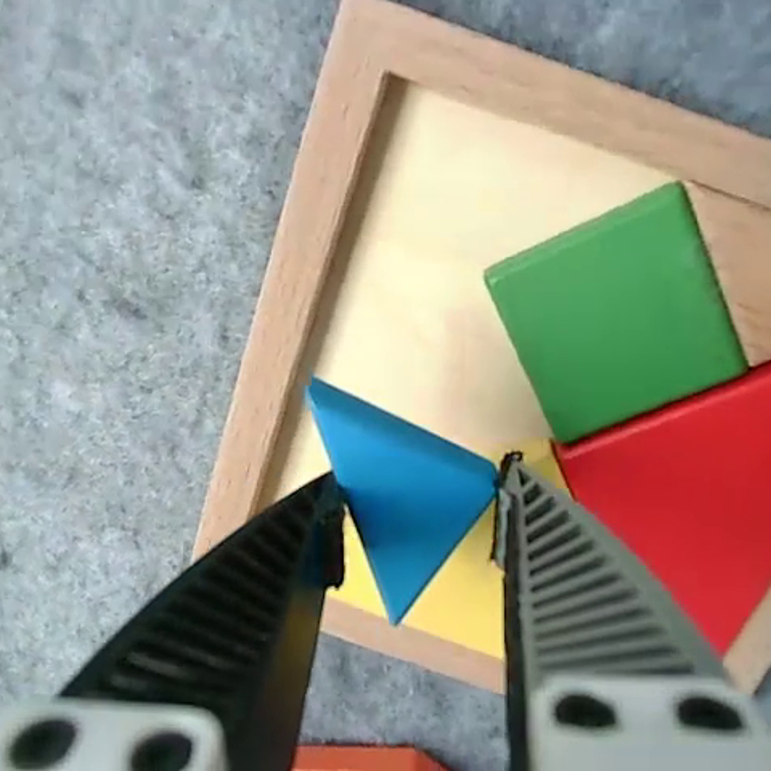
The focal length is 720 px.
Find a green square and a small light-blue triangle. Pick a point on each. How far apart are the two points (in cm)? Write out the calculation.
Green square: pixel (614, 314), depth ≈ 12.6 cm
Small light-blue triangle: pixel (392, 466), depth ≈ 11.8 cm
Gap across the image ≈ 4.6 cm
Depth gap = 12.6 - 11.8 = 0.8 cm
Distance = √(gap across the image² + depth gap²) = √(4.6² + 0.8²) = 4.7 cm
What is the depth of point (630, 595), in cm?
9.2
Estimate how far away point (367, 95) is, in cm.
12.0
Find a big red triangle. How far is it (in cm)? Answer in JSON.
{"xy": [726, 484], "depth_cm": 13.5}
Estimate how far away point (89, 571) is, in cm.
17.5
